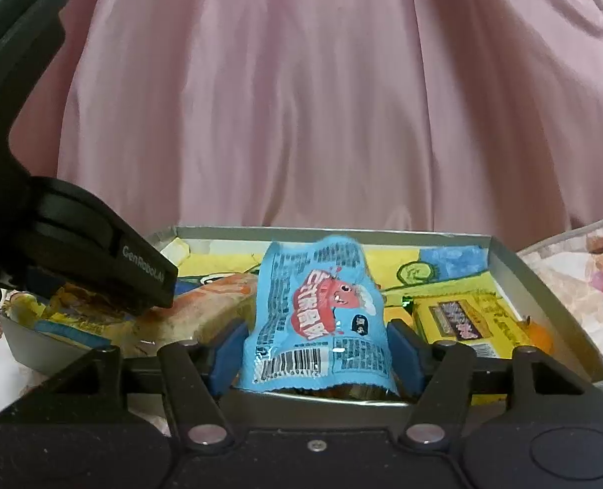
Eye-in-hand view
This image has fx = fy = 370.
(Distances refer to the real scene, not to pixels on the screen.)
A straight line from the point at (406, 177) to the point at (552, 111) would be 217 mm long.
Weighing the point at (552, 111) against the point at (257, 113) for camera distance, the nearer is the point at (552, 111).
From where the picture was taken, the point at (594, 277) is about 247 mm away.
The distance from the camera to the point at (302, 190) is 519 mm.
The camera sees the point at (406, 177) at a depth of 477 mm.
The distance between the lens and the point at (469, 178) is 474 mm.
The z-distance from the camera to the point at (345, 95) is 460 mm.
